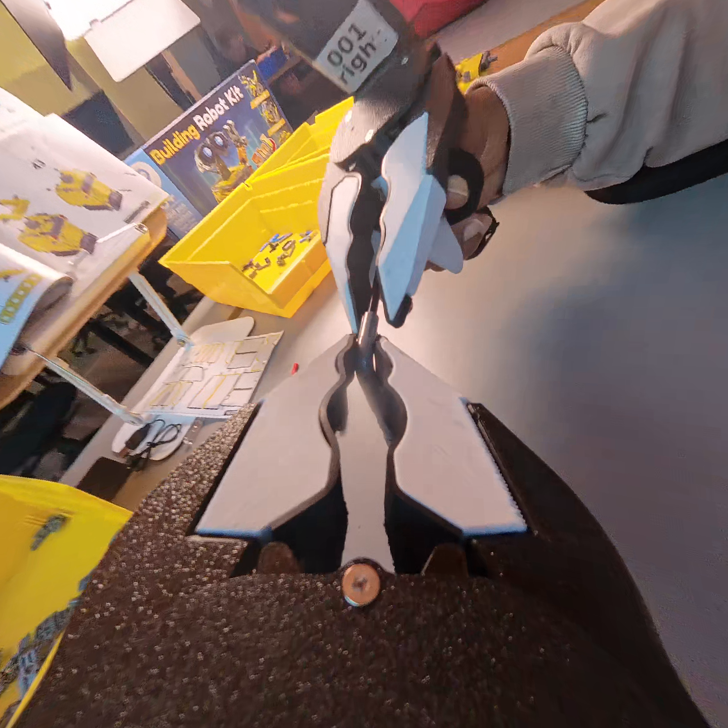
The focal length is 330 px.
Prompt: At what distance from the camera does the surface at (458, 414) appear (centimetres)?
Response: 9.2

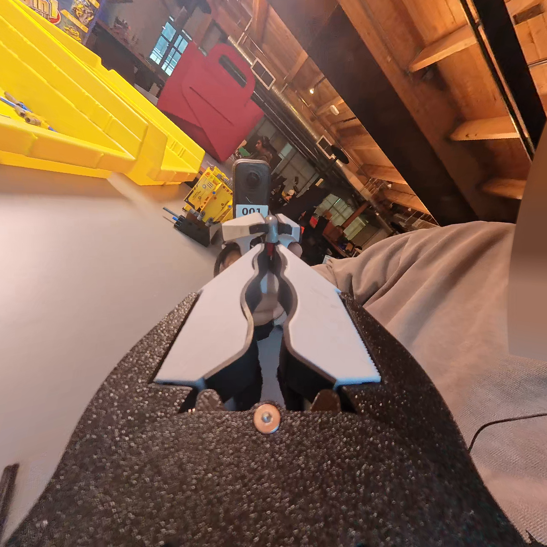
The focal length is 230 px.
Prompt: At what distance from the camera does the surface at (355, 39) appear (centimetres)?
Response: 304.8

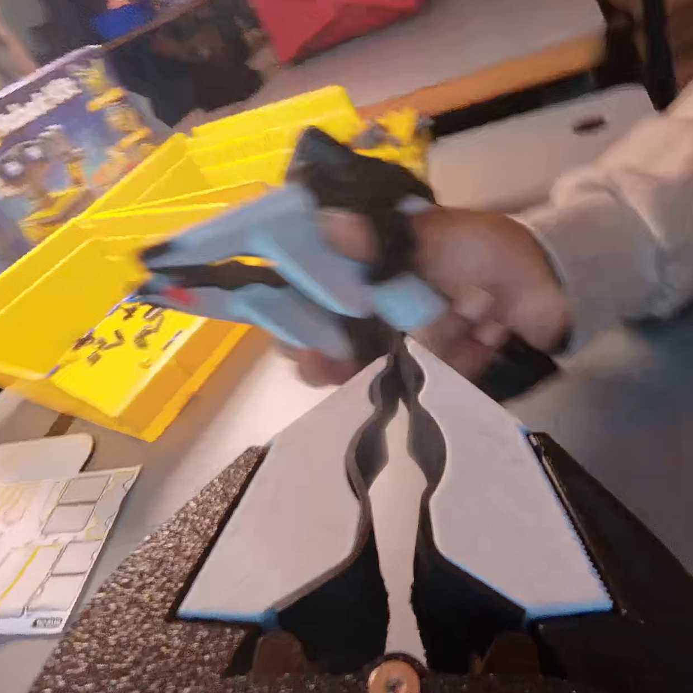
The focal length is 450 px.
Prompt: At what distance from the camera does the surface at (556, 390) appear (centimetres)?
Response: 27.4

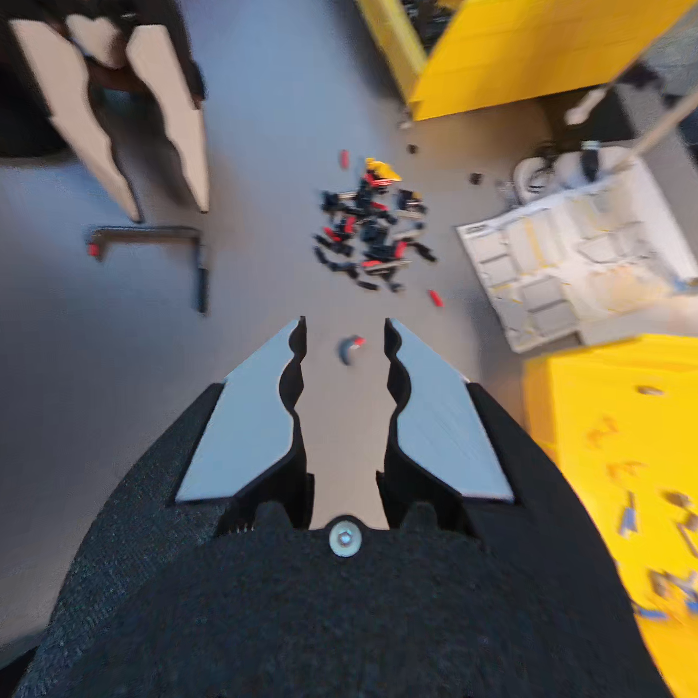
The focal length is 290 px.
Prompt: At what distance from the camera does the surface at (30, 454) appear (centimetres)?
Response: 20.0

